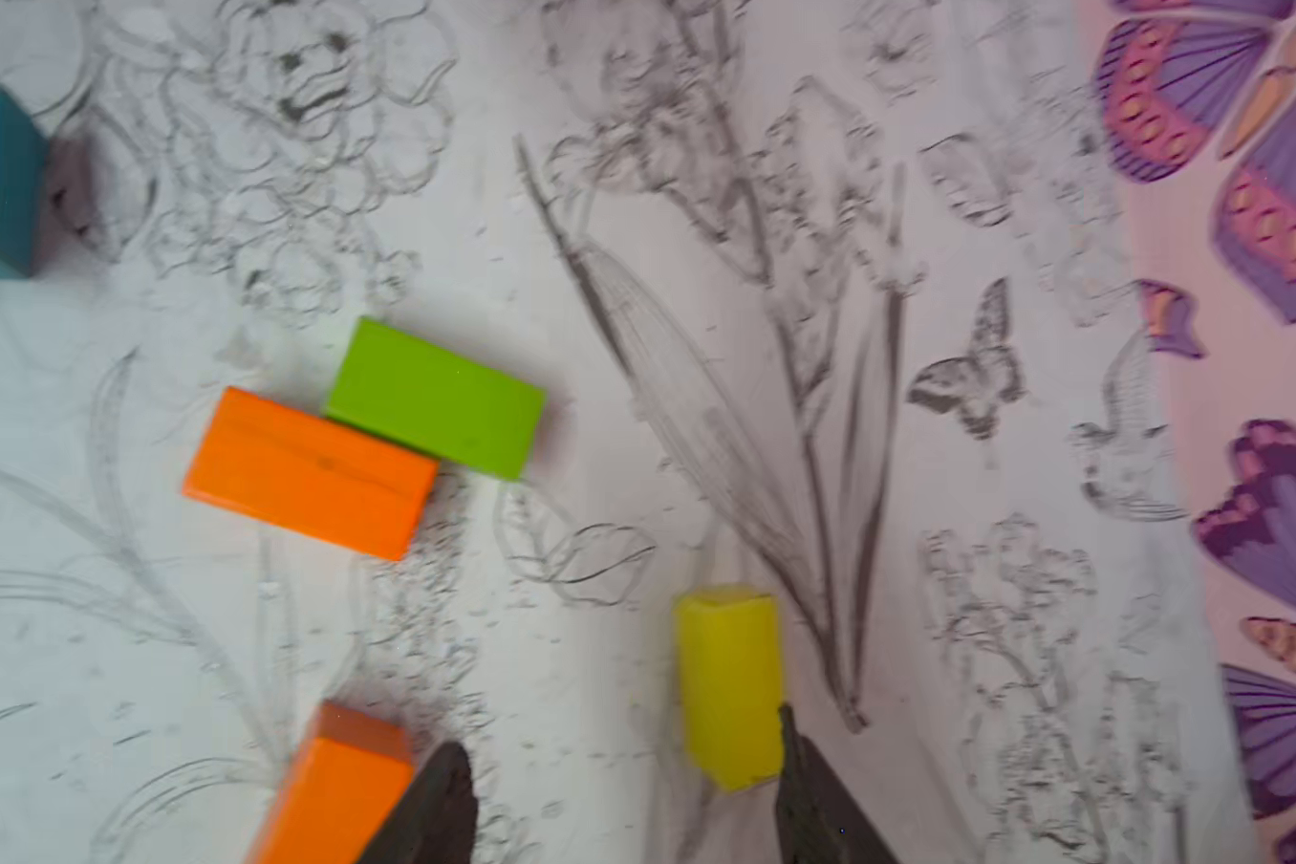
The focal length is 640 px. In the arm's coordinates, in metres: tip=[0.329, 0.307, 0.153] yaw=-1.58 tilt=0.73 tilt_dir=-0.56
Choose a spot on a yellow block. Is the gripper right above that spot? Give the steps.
Yellow block: pixel (733, 683)
Where the gripper would land: (456, 624)
Offset right in the image ≈ 0.093 m
Offset up in the image ≈ -0.020 m
Image right, in the arm's axes = (cos(yaw), sin(yaw)) = (cos(-1.58), sin(-1.58)) = (-0.009, -1.000)
Image up, in the arm's axes = (-sin(yaw), cos(yaw)) = (1.000, -0.009)
Move = offset right · image right + offset up · image up = 0.093 · (-0.009, -1.000) + (-0.020) · (1.000, -0.009) = (-0.021, -0.093) m
New position = tip + move = (0.329, 0.307) + (-0.021, -0.093) = (0.308, 0.214) m
Distance to move = √((-0.021)² + (-0.093)²) = 0.095 m
Lined up (within 0.02 m)? 0.095 ≥ 0.02, so no
